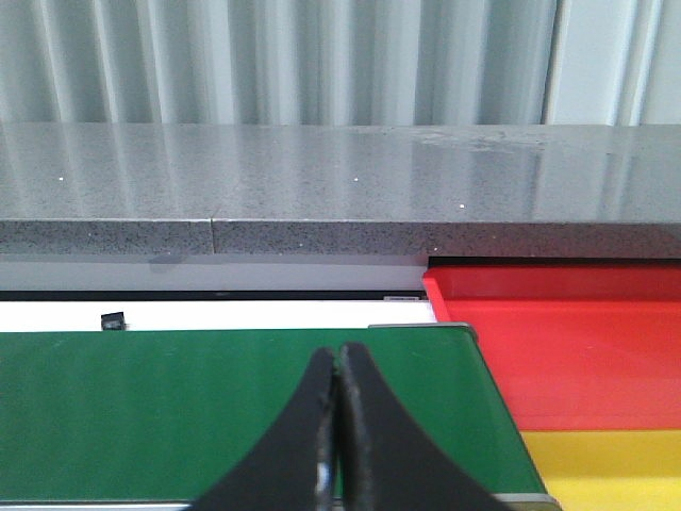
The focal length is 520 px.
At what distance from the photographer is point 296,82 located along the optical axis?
1.084 m

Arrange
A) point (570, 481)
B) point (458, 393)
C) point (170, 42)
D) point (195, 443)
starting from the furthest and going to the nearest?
point (170, 42) → point (570, 481) → point (458, 393) → point (195, 443)

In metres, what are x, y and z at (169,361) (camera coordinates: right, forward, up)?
(-0.109, 0.343, -0.077)

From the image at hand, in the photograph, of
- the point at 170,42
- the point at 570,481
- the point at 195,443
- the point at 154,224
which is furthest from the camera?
the point at 170,42

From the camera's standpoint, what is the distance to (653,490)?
0.328 m

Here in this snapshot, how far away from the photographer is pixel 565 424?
1.118 ft

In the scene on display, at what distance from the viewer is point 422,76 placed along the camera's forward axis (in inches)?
41.40

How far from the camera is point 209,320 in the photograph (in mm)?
527

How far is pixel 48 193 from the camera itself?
0.609 metres

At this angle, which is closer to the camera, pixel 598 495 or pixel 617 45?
pixel 598 495

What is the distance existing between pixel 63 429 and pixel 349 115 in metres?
0.909

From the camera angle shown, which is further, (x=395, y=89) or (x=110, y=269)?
(x=395, y=89)

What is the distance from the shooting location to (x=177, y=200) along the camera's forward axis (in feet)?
1.912

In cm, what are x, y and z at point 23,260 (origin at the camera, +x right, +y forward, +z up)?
(-32.7, 55.2, -1.8)

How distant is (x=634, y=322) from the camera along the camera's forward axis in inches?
20.36

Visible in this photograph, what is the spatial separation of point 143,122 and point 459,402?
1.025 meters

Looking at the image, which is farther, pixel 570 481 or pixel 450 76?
pixel 450 76

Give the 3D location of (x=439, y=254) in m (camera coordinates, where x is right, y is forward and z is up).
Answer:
(0.105, 0.534, -0.012)

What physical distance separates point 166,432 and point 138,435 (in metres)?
0.014

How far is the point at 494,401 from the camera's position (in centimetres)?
30.5

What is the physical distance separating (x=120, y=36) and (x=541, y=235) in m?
0.933

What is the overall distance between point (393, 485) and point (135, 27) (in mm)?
1178

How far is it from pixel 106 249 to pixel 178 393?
10.84 inches
